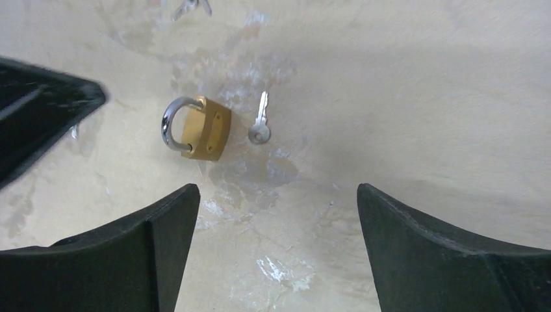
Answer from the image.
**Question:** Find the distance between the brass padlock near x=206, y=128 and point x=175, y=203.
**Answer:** approx. 11.1 centimetres

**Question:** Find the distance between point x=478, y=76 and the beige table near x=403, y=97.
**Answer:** approx. 4.8 centimetres

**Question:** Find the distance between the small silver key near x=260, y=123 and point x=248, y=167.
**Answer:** approx. 3.8 centimetres

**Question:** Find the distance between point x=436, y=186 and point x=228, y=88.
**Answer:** approx. 18.3 centimetres

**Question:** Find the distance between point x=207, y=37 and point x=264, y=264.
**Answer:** approx. 20.9 centimetres

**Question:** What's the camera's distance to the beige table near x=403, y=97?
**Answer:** approx. 20.1 centimetres

